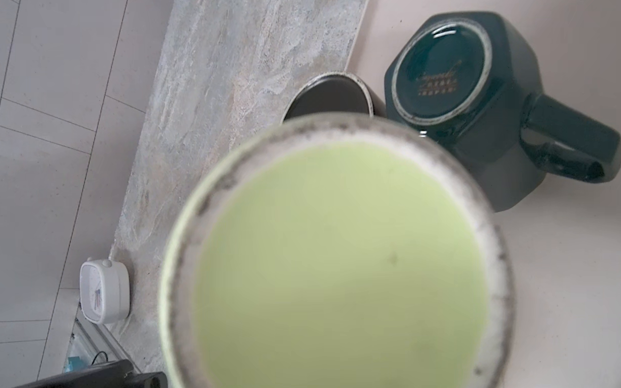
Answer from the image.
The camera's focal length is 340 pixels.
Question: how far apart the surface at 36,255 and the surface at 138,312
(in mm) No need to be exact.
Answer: 232mm.

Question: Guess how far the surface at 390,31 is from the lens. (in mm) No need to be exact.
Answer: 346mm.

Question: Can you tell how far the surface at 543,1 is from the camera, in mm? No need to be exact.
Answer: 265mm.

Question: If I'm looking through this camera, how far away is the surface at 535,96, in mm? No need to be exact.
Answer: 170mm.

